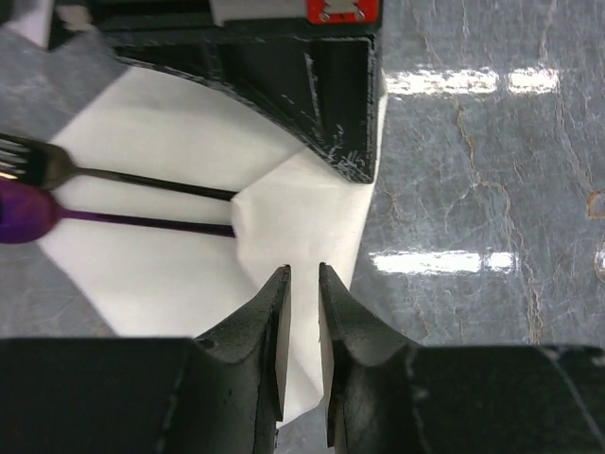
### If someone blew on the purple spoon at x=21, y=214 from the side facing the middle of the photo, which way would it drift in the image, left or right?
left

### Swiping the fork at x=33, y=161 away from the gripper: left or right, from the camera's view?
left

